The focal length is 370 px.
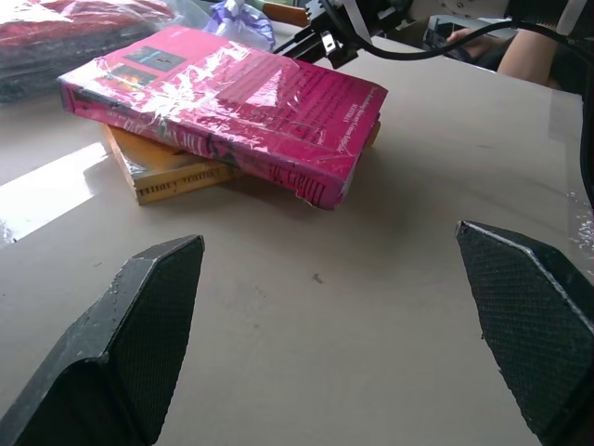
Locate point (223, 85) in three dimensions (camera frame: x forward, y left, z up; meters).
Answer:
(0.281, 0.057, 0.107)

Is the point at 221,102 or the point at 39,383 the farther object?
the point at 221,102

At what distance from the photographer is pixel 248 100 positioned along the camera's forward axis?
27.2 centimetres

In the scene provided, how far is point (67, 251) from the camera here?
224mm

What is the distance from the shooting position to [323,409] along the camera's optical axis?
0.552 ft

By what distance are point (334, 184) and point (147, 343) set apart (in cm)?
17.2

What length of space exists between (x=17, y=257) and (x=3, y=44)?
20.0cm

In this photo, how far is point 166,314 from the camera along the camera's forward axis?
0.076 meters

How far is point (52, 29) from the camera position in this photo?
316 mm

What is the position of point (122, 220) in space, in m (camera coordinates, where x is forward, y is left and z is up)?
(0.249, 0.120, 0.002)

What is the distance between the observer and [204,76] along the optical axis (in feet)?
0.944

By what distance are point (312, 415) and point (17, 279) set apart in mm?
177

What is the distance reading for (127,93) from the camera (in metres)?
0.257

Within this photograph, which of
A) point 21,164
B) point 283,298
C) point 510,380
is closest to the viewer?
point 510,380

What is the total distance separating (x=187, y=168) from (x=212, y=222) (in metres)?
0.041

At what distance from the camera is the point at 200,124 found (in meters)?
0.243

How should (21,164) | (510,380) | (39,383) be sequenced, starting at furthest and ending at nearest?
1. (21,164)
2. (510,380)
3. (39,383)

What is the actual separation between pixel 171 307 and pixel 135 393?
1.9 cm

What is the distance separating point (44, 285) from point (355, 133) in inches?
8.54

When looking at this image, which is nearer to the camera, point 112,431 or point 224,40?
point 112,431

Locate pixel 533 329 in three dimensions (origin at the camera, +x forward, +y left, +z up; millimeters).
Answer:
(71, -46, -21)

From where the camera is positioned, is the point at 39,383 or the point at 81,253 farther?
the point at 81,253

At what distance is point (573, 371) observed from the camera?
6.1cm
